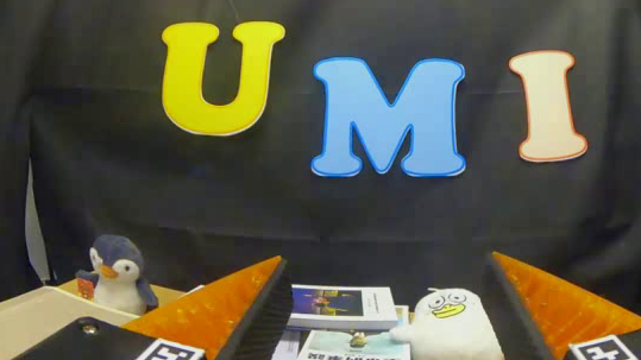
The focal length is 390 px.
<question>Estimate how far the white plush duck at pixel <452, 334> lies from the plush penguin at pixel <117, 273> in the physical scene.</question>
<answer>56.5 cm</answer>
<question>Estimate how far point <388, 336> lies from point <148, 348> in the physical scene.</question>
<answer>58.8 cm</answer>
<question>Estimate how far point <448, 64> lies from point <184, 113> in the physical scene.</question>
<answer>67.2 cm</answer>
